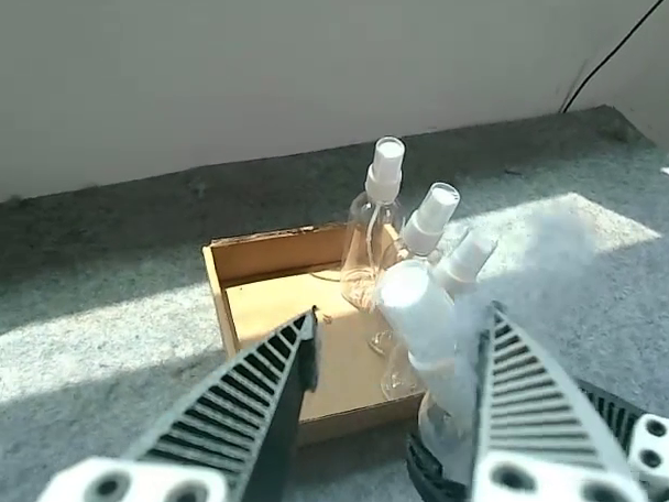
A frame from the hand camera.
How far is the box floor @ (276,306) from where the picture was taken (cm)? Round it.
39 cm

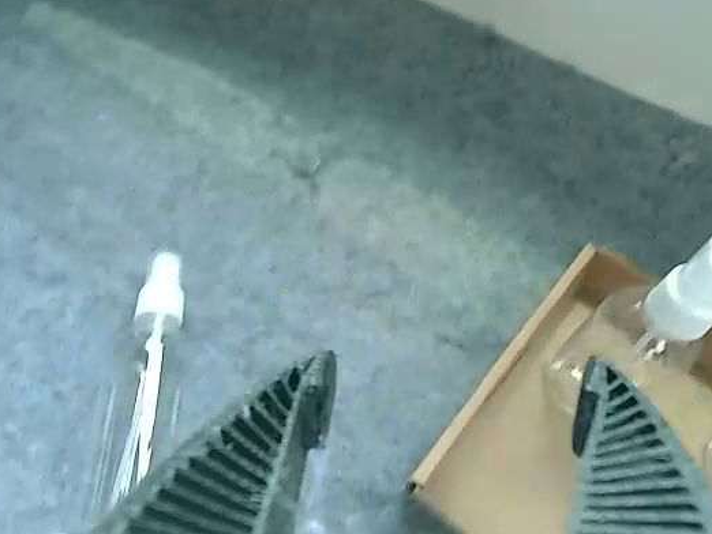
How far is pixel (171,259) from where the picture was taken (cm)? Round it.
33 cm

